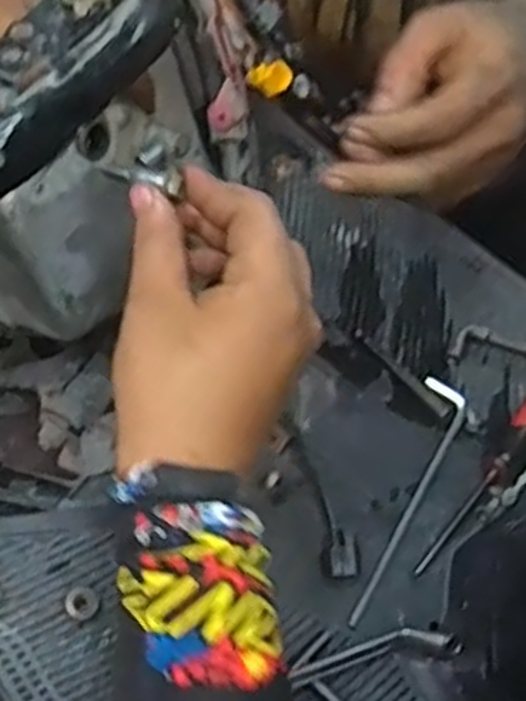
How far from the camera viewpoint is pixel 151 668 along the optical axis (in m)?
0.33

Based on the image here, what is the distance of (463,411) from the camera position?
55.0 centimetres

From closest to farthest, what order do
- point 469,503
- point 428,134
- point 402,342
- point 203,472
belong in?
point 203,472 < point 428,134 < point 469,503 < point 402,342

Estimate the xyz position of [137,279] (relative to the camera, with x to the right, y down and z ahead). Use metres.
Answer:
(-0.052, -0.029, 0.371)

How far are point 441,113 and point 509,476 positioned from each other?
219mm

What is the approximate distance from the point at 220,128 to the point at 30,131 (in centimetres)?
22.9

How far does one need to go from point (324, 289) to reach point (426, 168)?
144 millimetres

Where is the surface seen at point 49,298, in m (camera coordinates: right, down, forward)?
(-0.106, -0.025, 0.443)

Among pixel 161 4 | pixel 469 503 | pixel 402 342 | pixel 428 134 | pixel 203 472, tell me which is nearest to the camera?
pixel 203 472

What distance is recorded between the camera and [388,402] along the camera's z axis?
1.805ft

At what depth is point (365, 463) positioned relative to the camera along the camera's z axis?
20.80 inches

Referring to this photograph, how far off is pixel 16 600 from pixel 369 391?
0.801 feet

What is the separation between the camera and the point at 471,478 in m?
0.53

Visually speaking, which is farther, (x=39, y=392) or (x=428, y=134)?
(x=39, y=392)

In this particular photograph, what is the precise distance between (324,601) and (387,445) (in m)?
0.10

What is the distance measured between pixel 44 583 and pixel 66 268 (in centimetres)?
16.2

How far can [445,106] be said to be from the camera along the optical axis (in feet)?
1.42

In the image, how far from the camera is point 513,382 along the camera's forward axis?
0.57 metres

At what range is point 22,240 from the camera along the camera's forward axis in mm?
420

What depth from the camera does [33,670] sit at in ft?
1.41

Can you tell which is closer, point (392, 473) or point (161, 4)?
point (161, 4)

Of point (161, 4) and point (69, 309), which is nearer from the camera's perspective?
point (161, 4)

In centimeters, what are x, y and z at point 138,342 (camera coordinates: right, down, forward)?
(-5.0, -0.3, 36.0)
